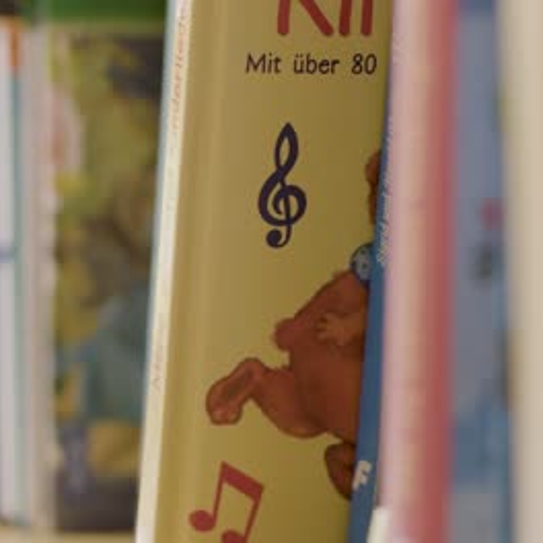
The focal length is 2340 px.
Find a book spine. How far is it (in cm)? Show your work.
Pixel: (7, 272)
Endpoints: (3, 17), (15, 523)
Size in pixels = sqrt((15 - 3)^2 + (523 - 17)^2) = 506 px
Actual size ≈ 25.7 cm
Distance from the camera = focal length * actual size / size in pixels = 2340 * 25.7 / 506 = 118.8 cm
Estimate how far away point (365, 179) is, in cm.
93.8
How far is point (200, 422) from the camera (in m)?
0.95
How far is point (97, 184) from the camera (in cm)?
114.8
